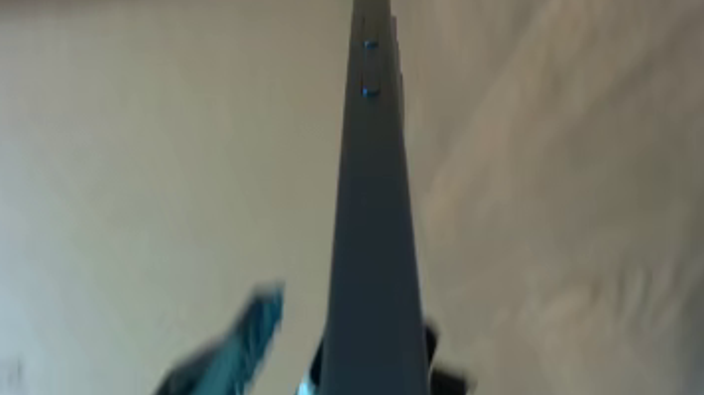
The depth of point (423,165) is 0.76 m.
The direct distance between point (465,177) and point (348,356) works out to 0.54 m.
In camera coordinates, point (108,100) has a depth of 0.91 m.
The depth at point (478,42) is 0.48 m.
The estimated depth of point (465,177) from the camera is 0.60 m.
Point (587,278) lies at roughly 0.39 m from the camera.
The distance from point (506,388) to point (587,278) is 0.27 m.
From where the picture was taken, point (348,356) is about 0.07 m away.
